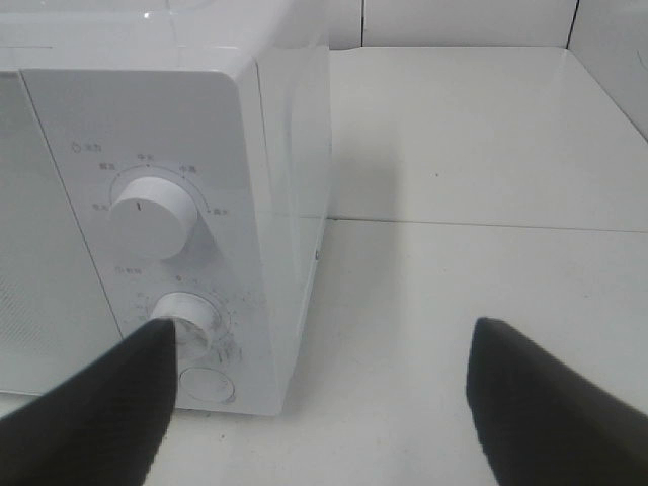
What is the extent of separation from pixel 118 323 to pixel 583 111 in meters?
0.709

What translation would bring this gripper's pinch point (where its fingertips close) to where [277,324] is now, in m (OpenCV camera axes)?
(-0.028, 0.030, 0.187)

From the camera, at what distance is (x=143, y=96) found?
21.4 cm

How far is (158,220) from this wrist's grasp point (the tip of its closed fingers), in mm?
138

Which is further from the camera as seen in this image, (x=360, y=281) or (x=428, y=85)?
(x=428, y=85)

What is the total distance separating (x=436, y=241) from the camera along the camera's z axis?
0.512m

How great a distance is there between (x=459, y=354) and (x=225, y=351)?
0.625 feet

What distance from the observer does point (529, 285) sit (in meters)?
0.459

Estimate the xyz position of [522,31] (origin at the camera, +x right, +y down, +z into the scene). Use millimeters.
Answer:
(379, -364, 973)

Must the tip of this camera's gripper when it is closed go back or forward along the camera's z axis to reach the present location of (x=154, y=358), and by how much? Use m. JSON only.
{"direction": "back", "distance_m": 0.018}

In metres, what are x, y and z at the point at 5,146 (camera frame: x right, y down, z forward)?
(-0.148, -0.036, 0.237)

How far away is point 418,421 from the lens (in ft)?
1.147

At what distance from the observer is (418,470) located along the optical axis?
0.322 meters

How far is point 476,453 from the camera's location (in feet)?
1.083

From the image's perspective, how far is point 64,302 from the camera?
0.967 feet

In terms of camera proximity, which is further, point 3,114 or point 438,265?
point 438,265

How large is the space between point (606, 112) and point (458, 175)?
0.298 metres

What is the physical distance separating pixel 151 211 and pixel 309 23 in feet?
0.684

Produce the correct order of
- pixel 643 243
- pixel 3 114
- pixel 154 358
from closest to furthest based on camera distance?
pixel 154 358 → pixel 3 114 → pixel 643 243

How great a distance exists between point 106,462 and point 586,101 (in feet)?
2.794

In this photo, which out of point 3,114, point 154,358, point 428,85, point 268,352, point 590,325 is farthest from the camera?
point 428,85

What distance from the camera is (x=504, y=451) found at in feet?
0.337

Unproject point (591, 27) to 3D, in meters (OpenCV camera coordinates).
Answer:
(0.451, -0.328, 0.859)

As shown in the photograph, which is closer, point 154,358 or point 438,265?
point 154,358

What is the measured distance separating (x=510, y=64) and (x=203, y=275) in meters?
0.833

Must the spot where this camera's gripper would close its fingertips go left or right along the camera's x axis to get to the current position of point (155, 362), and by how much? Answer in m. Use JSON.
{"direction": "left", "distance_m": 0.034}

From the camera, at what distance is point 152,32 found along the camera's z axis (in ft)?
0.837
